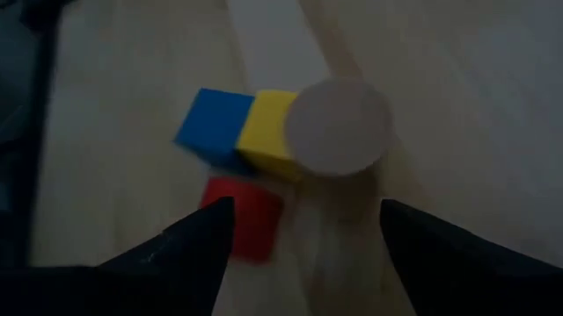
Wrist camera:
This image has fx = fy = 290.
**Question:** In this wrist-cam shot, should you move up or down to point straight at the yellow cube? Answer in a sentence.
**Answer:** Go up.

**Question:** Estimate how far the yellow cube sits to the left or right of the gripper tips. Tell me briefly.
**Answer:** Should be 0.8 inches to the left.

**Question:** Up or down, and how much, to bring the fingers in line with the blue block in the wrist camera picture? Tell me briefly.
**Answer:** Around 1.1 inches up, I think.

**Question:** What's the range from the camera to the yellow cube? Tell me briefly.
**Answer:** Somewhere near 4.5 inches.

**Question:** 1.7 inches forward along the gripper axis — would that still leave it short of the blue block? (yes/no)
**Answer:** No.

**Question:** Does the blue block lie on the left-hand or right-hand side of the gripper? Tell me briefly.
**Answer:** Left!

